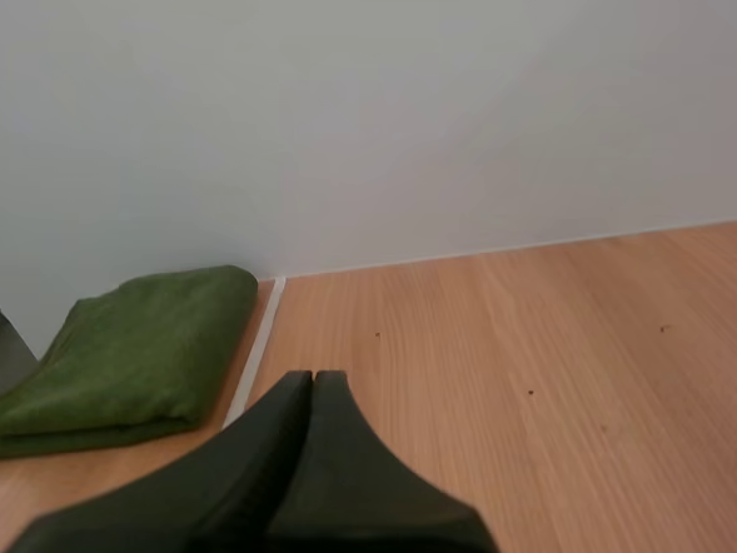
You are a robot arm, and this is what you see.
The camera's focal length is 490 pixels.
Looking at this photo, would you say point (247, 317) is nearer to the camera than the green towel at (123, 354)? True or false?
False
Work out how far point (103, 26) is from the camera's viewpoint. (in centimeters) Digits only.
38.7
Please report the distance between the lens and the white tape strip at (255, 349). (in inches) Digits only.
16.3
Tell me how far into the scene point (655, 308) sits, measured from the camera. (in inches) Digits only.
14.7
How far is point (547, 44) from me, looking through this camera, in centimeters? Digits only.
38.7
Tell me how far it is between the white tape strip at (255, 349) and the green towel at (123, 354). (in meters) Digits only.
0.102
